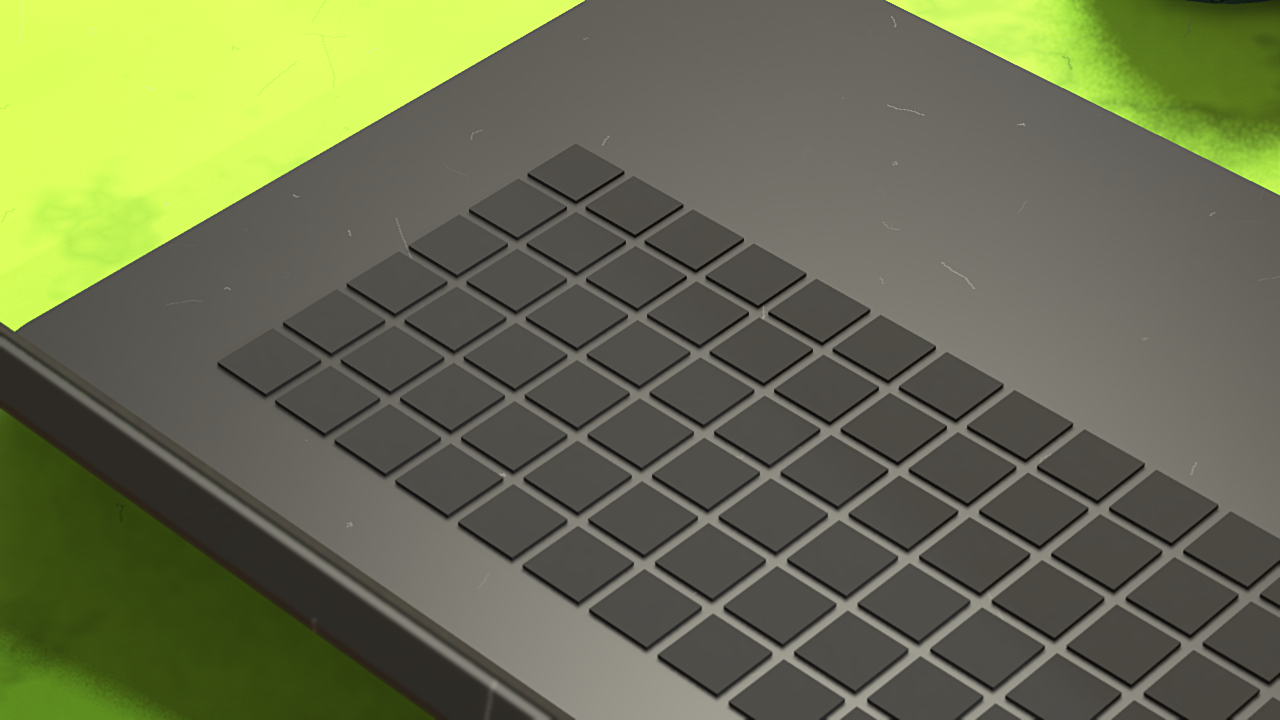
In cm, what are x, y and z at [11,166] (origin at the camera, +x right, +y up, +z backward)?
(-15.2, 4.7, -82.0)

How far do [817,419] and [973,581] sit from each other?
60mm

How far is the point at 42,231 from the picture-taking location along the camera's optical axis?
31.47 inches

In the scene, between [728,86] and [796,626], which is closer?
[796,626]

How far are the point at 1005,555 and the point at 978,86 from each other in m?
0.17

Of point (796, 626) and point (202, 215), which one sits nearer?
point (796, 626)

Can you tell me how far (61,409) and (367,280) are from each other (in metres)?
0.31

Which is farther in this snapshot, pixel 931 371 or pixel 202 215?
pixel 202 215

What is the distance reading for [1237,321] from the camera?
74.8 centimetres

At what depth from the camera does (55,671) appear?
685mm

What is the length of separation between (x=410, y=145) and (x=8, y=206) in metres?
0.10

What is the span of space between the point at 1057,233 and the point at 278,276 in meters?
0.18

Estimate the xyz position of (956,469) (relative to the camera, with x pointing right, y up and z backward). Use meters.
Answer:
(0.066, -0.023, -0.710)

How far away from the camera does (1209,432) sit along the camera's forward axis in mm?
719

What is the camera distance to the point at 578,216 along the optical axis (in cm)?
77.9

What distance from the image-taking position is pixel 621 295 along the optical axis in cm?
75.7

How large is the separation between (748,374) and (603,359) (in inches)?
1.26

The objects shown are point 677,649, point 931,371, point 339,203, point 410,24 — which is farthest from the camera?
point 410,24

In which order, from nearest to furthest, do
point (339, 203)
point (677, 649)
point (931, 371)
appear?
point (677, 649) → point (931, 371) → point (339, 203)

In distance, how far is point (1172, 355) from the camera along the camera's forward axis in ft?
2.42

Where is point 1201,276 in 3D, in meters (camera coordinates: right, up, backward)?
(0.126, 0.019, -0.761)

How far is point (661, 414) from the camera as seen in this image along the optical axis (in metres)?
0.72

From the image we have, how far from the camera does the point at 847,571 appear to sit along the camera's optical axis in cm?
68.6
